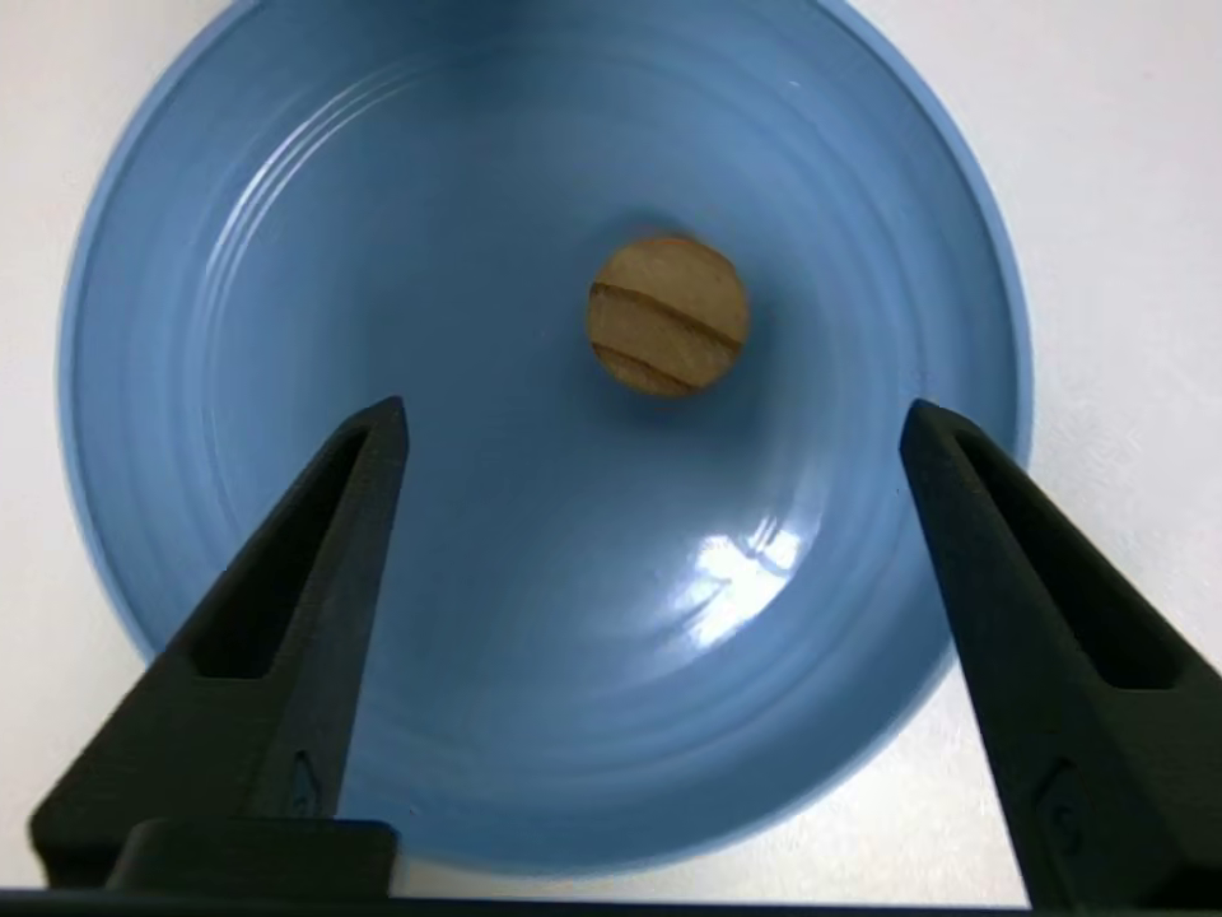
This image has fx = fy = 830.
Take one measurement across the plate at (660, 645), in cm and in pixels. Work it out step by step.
Real span ≈ 19.6 cm
Edge pixels: (64, 436), (1026, 436)
Apparent span = 1026 - 64 = 962 px
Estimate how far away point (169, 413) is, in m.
0.19
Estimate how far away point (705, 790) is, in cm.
18.3
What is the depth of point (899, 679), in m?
0.17
